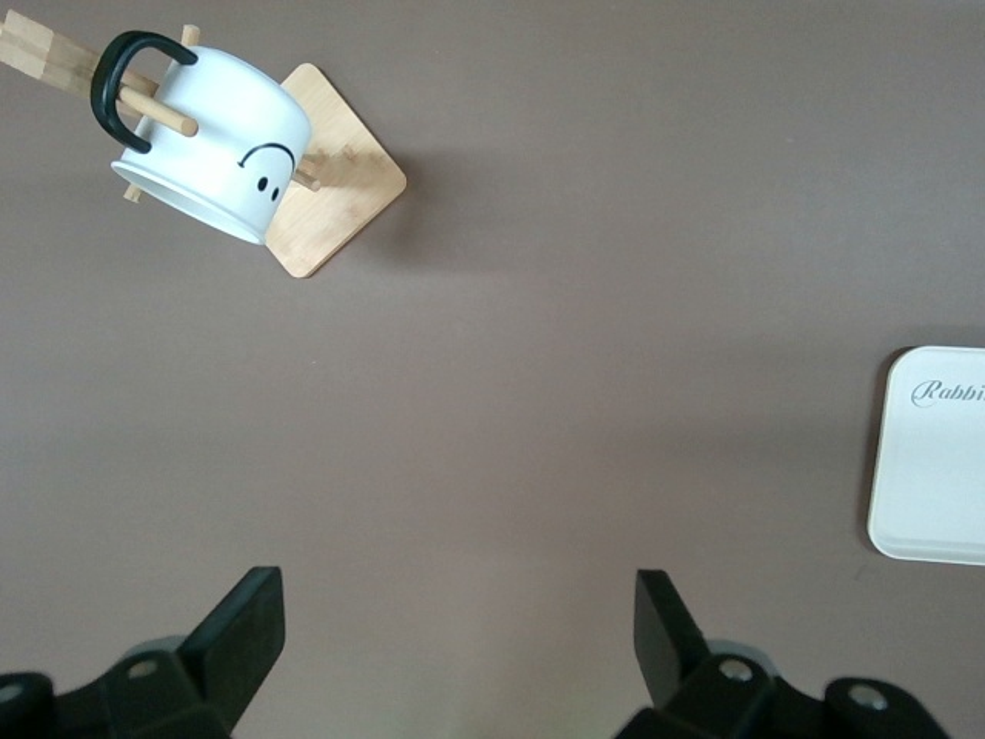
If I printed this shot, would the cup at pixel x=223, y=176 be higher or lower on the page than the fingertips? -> higher
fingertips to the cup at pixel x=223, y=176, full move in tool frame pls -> left by 5.7 in, up by 6.3 in, forward by 7.3 in
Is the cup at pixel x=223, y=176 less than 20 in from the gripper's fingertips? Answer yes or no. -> yes
